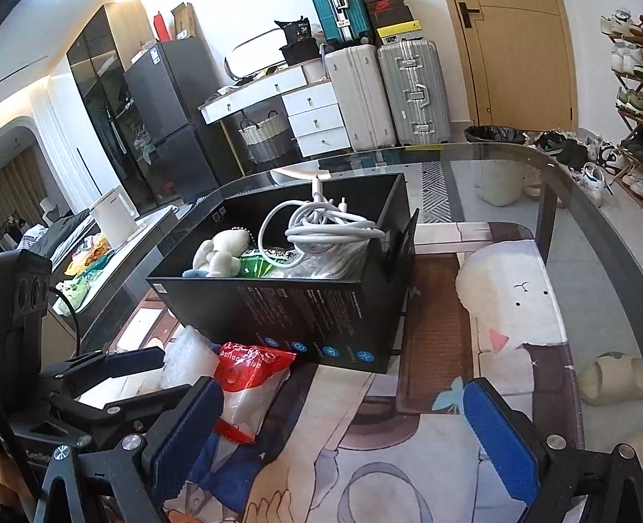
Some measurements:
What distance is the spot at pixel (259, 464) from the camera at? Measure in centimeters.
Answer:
Close to 12.9 cm.
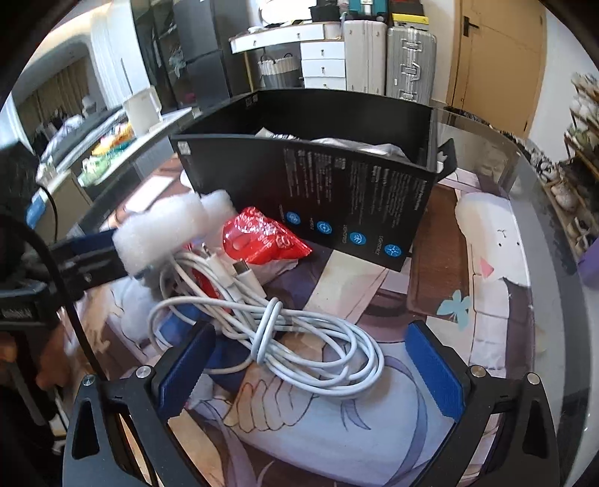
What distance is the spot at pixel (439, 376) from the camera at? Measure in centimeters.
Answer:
Close to 6.9 cm.
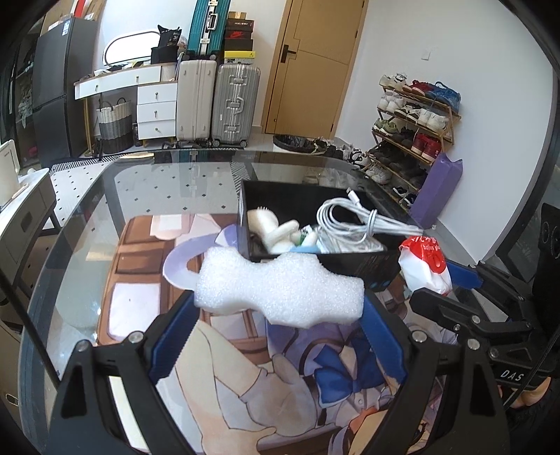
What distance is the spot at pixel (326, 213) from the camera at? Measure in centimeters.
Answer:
Close to 24.3 cm.
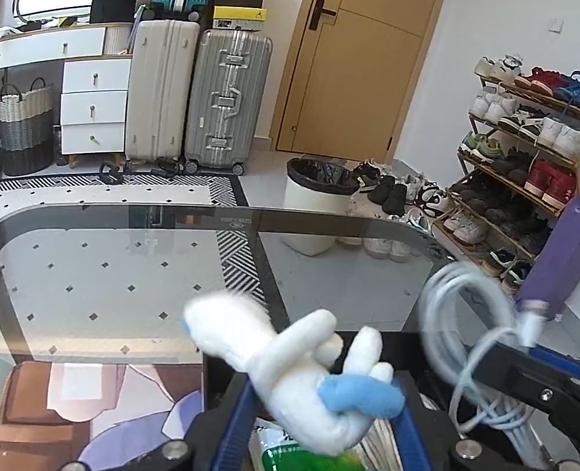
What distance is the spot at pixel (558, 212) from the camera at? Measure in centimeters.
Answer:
Close to 101.0 cm.
